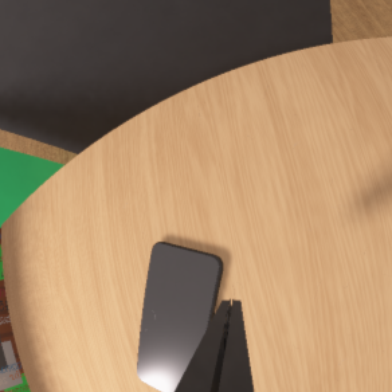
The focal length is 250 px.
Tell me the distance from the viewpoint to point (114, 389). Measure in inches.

Roughly 9.6 inches.

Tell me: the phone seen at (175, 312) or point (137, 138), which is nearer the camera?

It looks like the phone seen at (175, 312) is nearer.

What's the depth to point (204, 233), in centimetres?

Point (204, 233) sits about 22.4 centimetres away.

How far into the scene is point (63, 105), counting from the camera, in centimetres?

About 57.2 centimetres.

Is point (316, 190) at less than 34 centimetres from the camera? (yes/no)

Yes

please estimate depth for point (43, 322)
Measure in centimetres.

33.8 centimetres, roughly.

